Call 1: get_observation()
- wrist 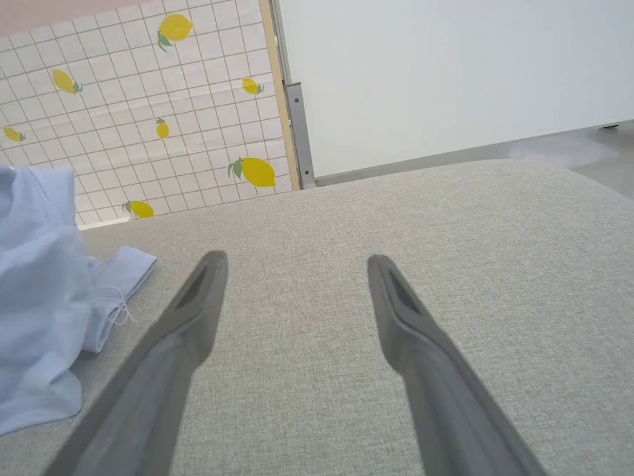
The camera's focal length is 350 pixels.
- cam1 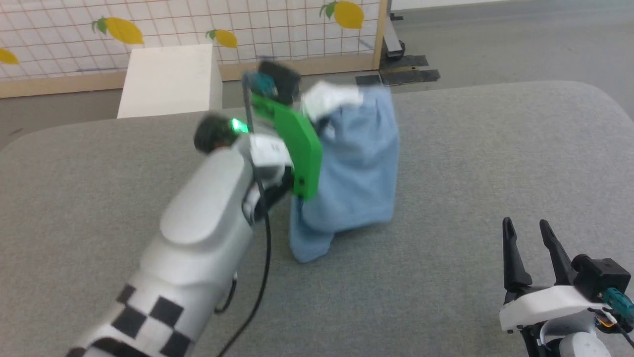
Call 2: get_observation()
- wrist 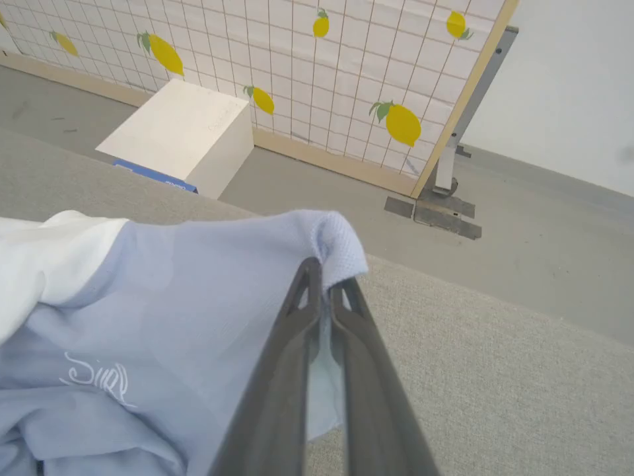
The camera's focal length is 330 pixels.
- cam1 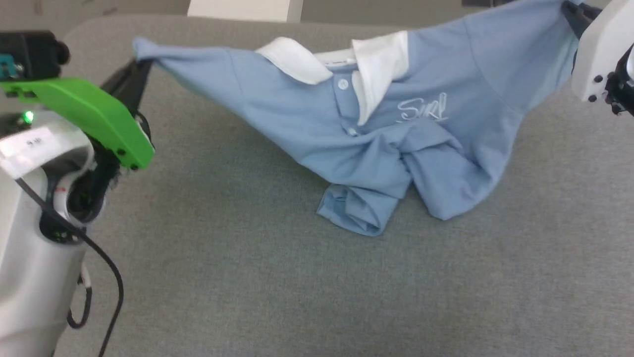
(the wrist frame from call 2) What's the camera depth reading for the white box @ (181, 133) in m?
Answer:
I'd say 0.71 metres.
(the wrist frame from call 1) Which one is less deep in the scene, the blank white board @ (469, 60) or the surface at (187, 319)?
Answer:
the surface at (187, 319)
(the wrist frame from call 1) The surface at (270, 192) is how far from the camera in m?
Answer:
Maybe 0.93 metres.
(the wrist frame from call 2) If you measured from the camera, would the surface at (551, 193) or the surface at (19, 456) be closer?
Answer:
The surface at (19, 456) is closest.
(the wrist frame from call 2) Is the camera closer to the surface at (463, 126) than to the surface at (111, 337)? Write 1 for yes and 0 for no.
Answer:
0
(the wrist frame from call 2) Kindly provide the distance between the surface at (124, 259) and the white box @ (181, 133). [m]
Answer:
I'd say 0.62 metres.
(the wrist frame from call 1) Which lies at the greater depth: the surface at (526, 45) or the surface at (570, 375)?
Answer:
The surface at (526, 45) is deeper.
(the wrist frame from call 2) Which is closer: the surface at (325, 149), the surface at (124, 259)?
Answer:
The surface at (124, 259) is closer to the camera.
